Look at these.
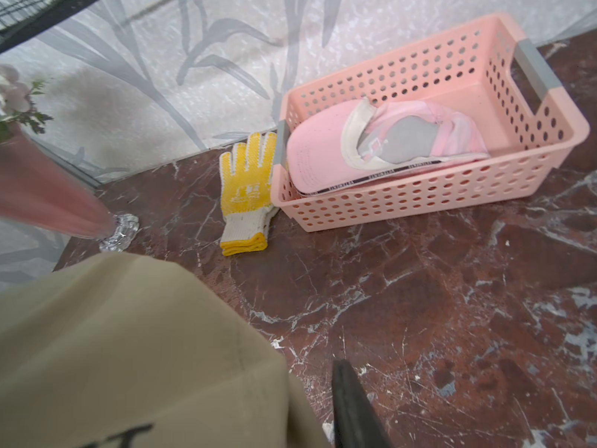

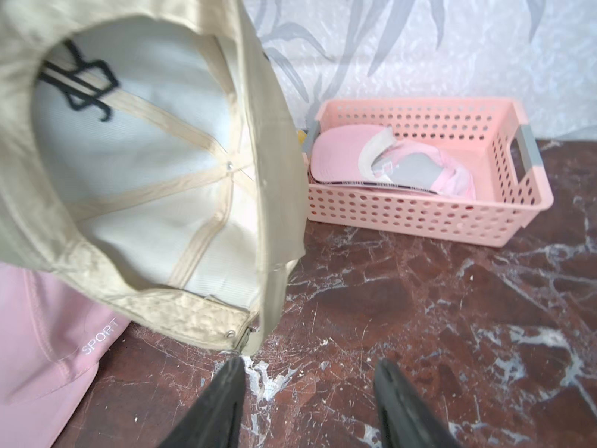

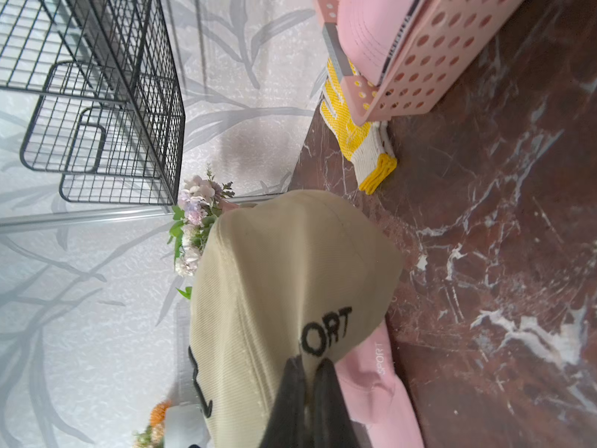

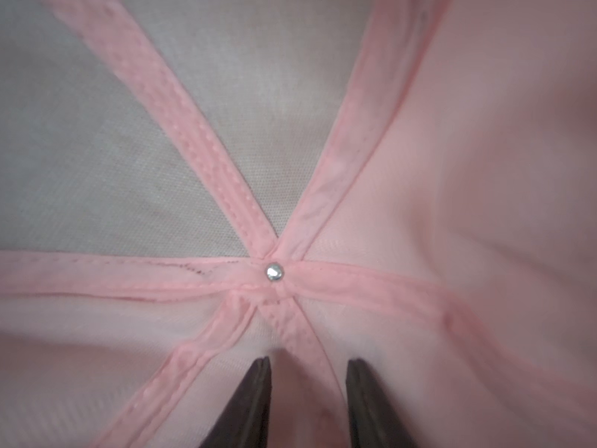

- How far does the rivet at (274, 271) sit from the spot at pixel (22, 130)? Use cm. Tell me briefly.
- Roughly 9.2 cm in a straight line.
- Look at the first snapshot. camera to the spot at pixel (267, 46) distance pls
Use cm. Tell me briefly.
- Roughly 42.3 cm from the viewpoint.
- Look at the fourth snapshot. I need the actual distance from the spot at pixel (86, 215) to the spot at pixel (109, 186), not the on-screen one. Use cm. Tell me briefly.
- Roughly 1.2 cm in a straight line.
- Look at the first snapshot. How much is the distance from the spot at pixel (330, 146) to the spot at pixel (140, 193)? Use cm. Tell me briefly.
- About 48.3 cm, straight-line.
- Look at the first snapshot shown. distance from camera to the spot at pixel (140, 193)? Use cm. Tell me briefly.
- The spot at pixel (140, 193) sits about 60.1 cm away.
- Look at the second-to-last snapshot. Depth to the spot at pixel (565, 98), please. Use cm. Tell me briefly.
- Maybe 16.1 cm.
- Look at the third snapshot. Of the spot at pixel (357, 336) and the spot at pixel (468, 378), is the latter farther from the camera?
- Yes.
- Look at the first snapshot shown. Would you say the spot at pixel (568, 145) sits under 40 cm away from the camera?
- Yes.
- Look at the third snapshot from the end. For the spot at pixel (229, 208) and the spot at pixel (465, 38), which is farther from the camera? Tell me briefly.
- Farther: the spot at pixel (465, 38)
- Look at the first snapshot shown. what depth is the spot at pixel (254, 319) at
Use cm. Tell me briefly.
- That's 33.4 cm.
